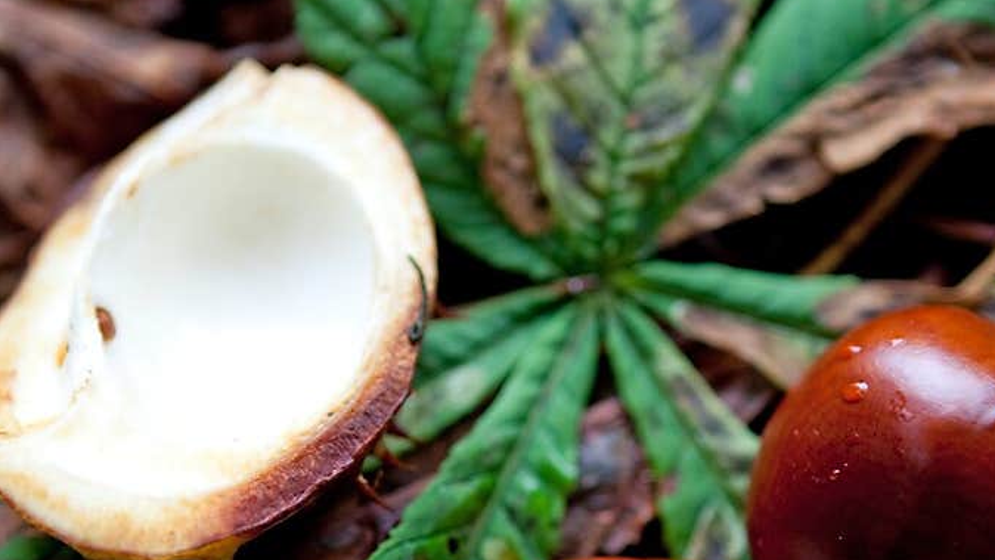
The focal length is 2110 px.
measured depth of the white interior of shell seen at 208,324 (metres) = 0.21
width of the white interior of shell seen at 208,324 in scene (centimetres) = 4
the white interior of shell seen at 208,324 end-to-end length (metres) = 0.05
